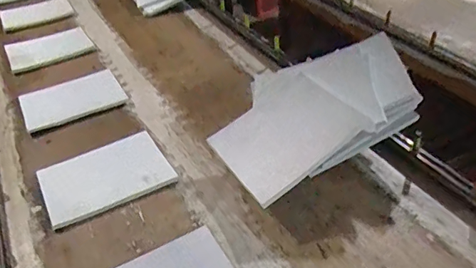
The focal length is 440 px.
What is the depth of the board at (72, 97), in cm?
125.6
